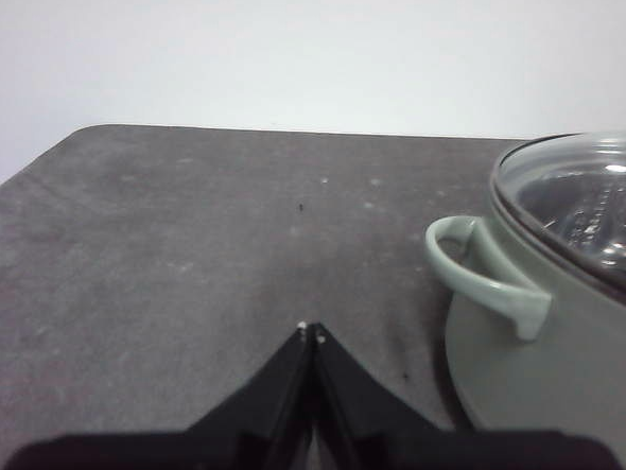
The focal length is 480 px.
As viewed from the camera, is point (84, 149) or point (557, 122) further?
point (557, 122)

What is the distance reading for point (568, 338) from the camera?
18.9 cm

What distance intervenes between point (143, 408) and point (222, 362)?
0.056 m

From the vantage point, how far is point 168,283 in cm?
39.4

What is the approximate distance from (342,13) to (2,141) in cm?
57.6

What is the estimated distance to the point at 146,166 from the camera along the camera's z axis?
620 millimetres

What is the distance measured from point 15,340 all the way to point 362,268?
0.268 m

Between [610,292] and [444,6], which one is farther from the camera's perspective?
[444,6]

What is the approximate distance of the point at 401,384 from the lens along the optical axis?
0.308 meters

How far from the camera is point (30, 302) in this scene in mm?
366

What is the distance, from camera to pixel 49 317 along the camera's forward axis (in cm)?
35.2

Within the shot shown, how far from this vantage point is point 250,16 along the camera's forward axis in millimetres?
707

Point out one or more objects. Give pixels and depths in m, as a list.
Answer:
- pot (558, 359): 0.194 m

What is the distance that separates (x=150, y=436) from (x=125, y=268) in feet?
1.248

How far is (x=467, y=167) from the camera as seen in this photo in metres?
0.643

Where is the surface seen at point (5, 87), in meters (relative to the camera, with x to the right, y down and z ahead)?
(-0.472, -0.227, 0.746)

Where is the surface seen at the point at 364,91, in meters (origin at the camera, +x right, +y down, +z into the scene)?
(0.081, -0.224, 0.759)

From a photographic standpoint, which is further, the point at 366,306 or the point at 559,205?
the point at 366,306
